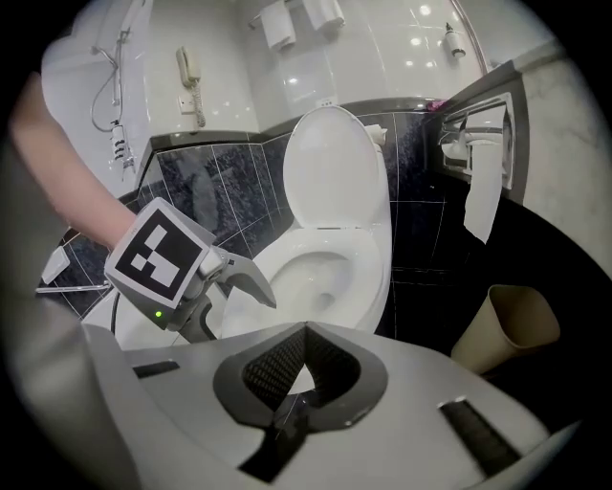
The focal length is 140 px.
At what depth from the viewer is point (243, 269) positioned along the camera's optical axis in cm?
18.2

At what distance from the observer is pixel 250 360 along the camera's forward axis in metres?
0.055

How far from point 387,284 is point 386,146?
0.592 meters

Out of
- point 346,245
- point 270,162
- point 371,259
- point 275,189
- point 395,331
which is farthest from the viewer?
point 275,189

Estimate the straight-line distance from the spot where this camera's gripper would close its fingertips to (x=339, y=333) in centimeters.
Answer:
3.5

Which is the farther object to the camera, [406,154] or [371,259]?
[406,154]

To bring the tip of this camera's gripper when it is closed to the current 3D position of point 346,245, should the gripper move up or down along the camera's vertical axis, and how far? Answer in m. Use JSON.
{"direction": "up", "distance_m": 0.062}

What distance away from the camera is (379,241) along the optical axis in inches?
16.01

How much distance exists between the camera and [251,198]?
70.3 cm

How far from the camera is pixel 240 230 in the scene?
0.654 m

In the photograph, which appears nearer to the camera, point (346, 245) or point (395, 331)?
point (346, 245)

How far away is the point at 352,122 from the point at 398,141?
0.272 m

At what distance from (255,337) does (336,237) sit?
40.7 cm

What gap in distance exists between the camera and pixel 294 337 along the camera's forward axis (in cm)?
9.1

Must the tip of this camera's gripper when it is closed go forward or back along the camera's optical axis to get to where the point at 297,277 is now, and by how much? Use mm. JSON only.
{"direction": "forward", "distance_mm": 396}

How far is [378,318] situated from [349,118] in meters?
0.570

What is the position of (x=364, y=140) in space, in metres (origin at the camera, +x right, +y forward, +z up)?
(0.182, 0.377, 0.342)

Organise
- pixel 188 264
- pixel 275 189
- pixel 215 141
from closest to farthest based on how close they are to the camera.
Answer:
pixel 188 264, pixel 215 141, pixel 275 189

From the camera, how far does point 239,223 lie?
646 mm

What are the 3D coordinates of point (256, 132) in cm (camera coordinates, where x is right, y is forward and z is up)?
(-28.1, 65.6, 64.6)

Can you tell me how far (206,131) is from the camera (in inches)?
16.38

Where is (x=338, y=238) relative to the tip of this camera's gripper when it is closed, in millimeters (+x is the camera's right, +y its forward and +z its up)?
(105, 346, 84)

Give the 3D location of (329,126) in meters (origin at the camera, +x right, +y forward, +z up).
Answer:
(0.076, 0.409, 0.418)

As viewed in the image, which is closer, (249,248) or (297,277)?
(297,277)

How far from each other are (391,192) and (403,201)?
0.071 metres

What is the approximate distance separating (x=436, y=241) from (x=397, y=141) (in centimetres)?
54.3

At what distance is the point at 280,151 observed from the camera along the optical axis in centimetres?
70.3
